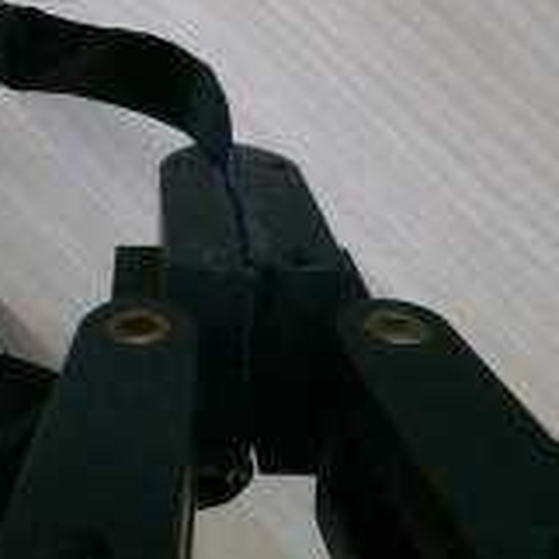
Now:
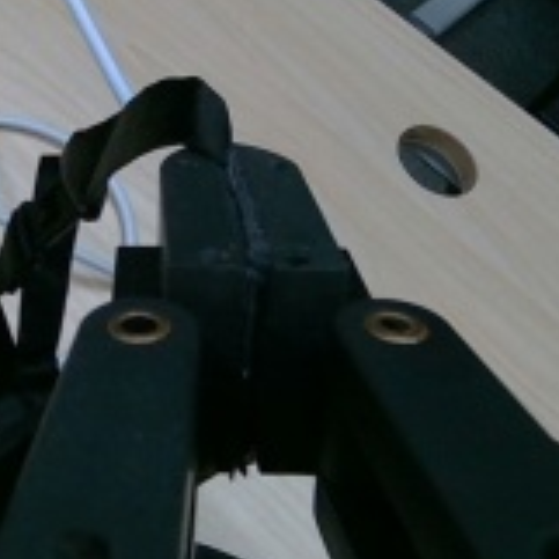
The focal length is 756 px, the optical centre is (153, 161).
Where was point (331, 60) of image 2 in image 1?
out of view
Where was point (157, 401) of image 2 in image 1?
on the gripper
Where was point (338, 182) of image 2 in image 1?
out of view
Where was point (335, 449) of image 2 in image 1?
on the gripper
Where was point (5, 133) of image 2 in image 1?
out of view
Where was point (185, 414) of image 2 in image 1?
on the gripper
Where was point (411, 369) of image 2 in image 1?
on the gripper
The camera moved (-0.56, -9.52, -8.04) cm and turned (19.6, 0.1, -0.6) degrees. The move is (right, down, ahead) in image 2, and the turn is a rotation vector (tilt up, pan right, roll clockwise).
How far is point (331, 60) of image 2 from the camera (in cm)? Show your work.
In image 1: out of view, so can't triangulate
Estimated depth: about 45.8 cm
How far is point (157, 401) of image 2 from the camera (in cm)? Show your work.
In image 1: it moves with the camera, so can't triangulate
Estimated depth: about 6.3 cm
